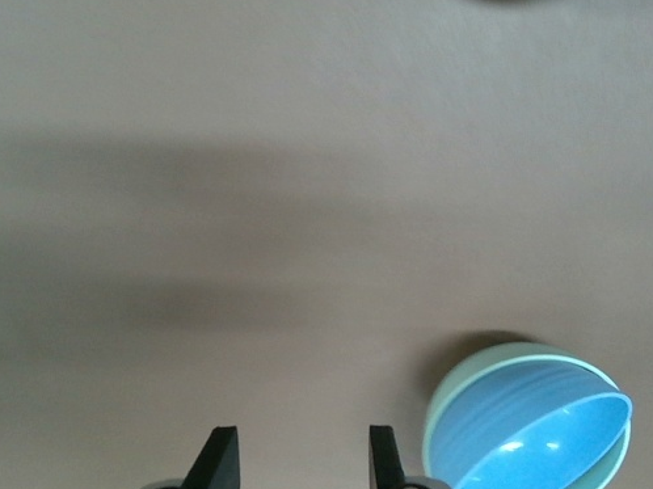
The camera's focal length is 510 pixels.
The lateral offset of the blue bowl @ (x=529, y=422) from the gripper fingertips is 4in right.
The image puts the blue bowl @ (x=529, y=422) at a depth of 11in.
